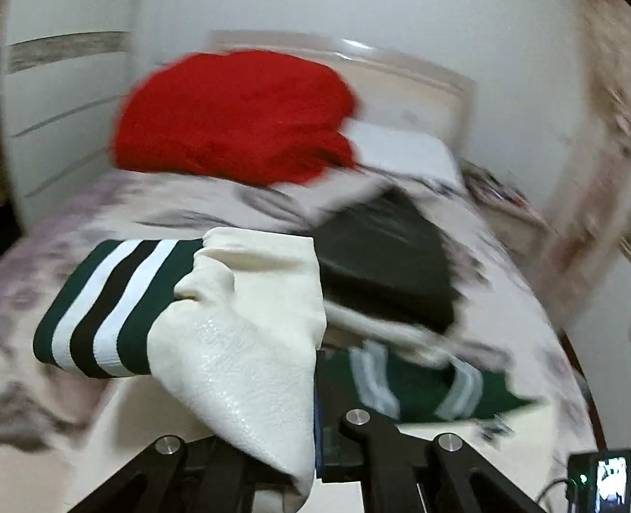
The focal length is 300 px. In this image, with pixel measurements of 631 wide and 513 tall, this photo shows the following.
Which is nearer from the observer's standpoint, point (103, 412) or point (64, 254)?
point (103, 412)

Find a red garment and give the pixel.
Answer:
(234,115)

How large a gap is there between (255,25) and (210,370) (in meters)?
1.56

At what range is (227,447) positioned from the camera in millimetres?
60

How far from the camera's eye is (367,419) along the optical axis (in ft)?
0.24

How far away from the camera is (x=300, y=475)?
60 millimetres

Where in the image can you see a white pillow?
(408, 150)

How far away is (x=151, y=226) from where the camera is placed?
0.38 m

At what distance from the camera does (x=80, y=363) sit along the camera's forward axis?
82 mm

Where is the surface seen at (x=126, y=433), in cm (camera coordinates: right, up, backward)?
(-13.9, -12.8, -15.6)

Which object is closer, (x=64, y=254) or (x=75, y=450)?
(x=75, y=450)

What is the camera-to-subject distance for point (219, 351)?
0.07 metres

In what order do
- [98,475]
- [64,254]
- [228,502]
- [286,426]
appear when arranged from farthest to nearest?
[64,254] > [98,475] > [286,426] > [228,502]

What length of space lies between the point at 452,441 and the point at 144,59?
170.9 cm

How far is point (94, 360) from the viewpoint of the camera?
82 millimetres

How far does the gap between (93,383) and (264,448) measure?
223 millimetres

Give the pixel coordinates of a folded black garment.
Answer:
(383,261)

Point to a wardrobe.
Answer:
[65,87]

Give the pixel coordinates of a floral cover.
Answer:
(12, 339)

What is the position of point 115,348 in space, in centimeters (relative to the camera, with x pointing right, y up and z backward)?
(-7.0, -3.1, -8.3)

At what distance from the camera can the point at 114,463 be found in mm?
135
